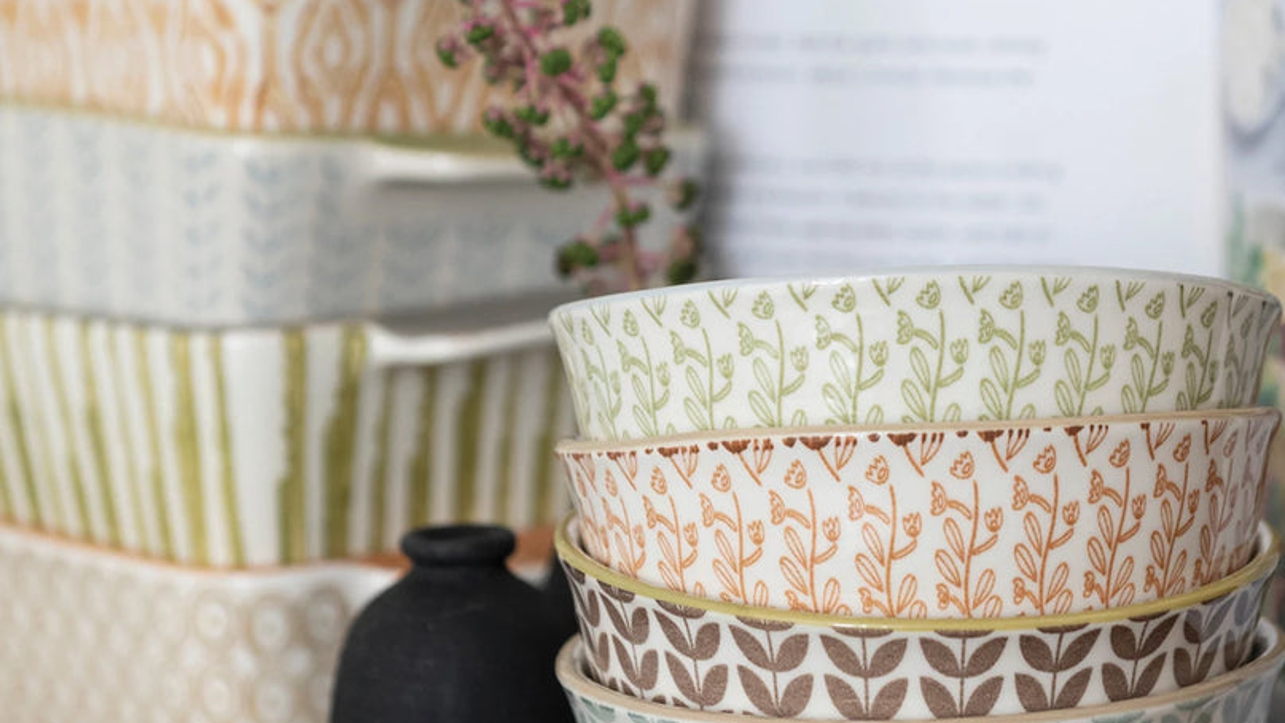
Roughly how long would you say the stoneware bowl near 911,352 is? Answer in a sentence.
I'd say 11.7 centimeters.
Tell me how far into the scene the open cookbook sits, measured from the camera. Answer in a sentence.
That's 71.0 centimeters.
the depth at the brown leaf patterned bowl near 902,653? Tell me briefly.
Somewhere near 55.8 centimeters.
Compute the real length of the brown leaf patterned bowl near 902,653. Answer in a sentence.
I'd guess 10.9 centimeters.
